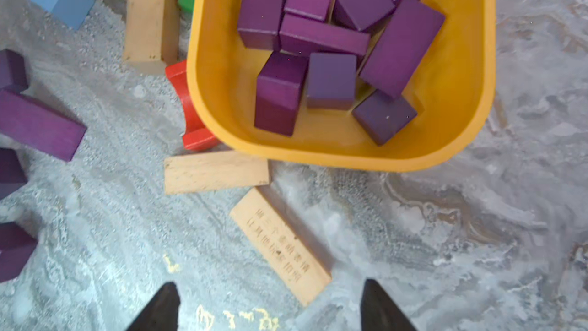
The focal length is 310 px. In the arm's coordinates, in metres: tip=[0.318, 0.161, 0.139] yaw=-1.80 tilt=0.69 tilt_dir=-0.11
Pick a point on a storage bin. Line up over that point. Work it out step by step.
Storage bin: pixel (348, 158)
Where the gripper would land: (282, 245)
Offset right in the picture ~ 0.036 m
Offset up in the picture ~ 0.047 m
Picture right, in the arm's axes = (cos(yaw), sin(yaw)) = (cos(-1.80), sin(-1.80)) = (-0.227, -0.974)
Picture up, in the arm's axes = (-sin(yaw), cos(yaw)) = (0.974, -0.227)
Move = offset right * picture right + offset up * picture up = 0.036 * (-0.227, -0.974) + 0.047 * (0.974, -0.227) = (0.038, -0.046) m
Goal = tip + move = (0.318, 0.161) + (0.038, -0.046) = (0.356, 0.115) m
Distance to move = sqrt(0.038**2 + (-0.046)**2) = 0.060 m
Lined up before the move (within 0.02 m)? 0.060 >= 0.02, so no
